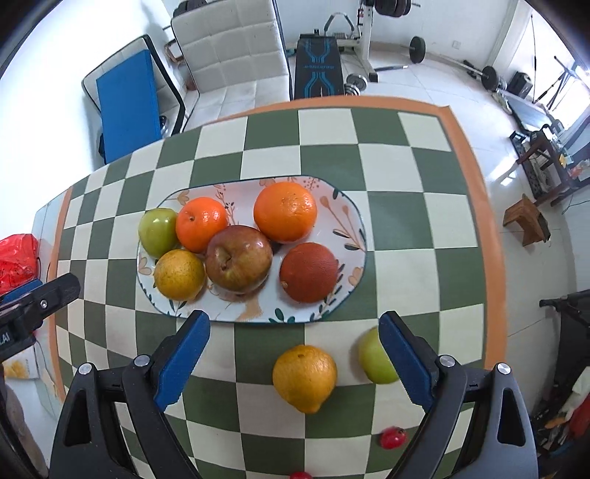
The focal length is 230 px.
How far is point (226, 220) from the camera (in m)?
0.236
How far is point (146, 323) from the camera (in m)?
0.255
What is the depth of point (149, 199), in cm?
29.9
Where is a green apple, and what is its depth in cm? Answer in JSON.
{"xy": [373, 358], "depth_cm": 18.4}
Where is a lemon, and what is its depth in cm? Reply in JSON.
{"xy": [304, 373], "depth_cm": 17.3}
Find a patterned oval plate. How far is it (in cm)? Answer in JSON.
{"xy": [339, 228], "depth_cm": 24.2}
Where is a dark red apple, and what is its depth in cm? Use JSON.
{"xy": [238, 258], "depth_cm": 19.3}
